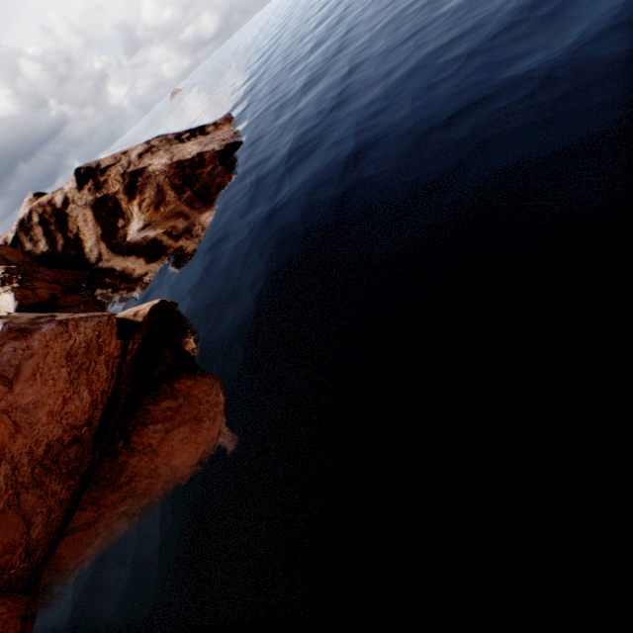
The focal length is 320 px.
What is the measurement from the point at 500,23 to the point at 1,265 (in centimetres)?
5911

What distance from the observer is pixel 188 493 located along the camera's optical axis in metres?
13.1

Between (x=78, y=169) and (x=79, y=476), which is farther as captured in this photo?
(x=78, y=169)

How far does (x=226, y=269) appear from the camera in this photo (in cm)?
2322

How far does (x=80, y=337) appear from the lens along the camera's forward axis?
16.1 m

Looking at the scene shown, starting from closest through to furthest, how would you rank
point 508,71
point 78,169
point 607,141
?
point 607,141
point 508,71
point 78,169

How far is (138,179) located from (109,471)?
3870 centimetres

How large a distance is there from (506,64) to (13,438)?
3302cm

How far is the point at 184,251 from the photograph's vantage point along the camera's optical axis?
30.3 metres

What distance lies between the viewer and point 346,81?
3403 cm

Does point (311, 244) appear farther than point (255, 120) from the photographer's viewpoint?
No

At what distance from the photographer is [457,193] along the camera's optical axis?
14914 millimetres

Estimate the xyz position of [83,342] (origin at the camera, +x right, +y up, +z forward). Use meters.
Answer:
(-11.94, -1.34, 16.22)

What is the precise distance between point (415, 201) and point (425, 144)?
5148 mm

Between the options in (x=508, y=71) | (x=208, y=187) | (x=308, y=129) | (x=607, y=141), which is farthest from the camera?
(x=208, y=187)

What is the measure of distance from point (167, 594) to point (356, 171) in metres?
23.4

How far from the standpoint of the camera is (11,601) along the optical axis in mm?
13391

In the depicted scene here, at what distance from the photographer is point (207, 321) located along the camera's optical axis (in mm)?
20375

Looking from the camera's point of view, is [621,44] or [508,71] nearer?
[621,44]

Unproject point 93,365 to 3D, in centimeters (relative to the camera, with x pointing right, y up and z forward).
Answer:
(-1175, -258, 1667)

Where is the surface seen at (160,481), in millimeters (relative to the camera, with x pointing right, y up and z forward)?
(-7087, -7492, 14398)

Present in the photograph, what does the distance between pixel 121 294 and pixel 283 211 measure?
20835 millimetres

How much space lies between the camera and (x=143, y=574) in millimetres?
12023
